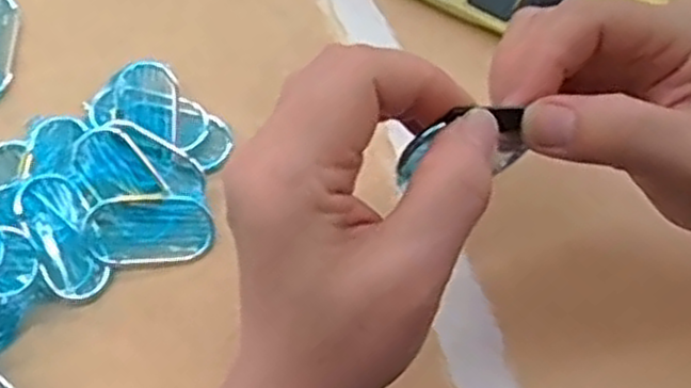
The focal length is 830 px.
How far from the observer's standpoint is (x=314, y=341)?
24.8 centimetres

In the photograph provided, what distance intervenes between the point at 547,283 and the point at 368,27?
6.19 inches

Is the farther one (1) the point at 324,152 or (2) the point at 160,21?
(2) the point at 160,21

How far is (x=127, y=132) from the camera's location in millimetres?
383

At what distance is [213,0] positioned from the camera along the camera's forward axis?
436 mm

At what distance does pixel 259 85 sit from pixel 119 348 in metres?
0.150

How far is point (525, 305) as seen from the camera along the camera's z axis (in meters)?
0.396

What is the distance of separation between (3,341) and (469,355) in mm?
205

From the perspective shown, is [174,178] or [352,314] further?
[174,178]

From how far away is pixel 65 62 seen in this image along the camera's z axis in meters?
0.412

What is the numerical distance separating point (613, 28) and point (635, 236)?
0.153 metres

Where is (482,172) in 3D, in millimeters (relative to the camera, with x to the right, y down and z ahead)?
(40, -7, 250)

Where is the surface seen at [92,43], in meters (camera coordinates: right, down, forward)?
(-0.131, -0.078, 0.419)

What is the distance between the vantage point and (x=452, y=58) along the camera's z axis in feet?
1.427

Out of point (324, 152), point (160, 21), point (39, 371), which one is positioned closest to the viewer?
point (324, 152)

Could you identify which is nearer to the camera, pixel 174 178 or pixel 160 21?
pixel 174 178

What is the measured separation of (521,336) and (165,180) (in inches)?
7.08

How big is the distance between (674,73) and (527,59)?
5.2 cm

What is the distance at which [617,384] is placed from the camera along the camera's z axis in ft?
1.283

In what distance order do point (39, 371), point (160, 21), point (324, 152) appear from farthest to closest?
point (160, 21)
point (39, 371)
point (324, 152)

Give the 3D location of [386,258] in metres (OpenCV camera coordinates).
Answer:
(0.011, 0.018, 0.240)

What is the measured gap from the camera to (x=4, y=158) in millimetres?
387

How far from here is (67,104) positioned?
15.88 inches
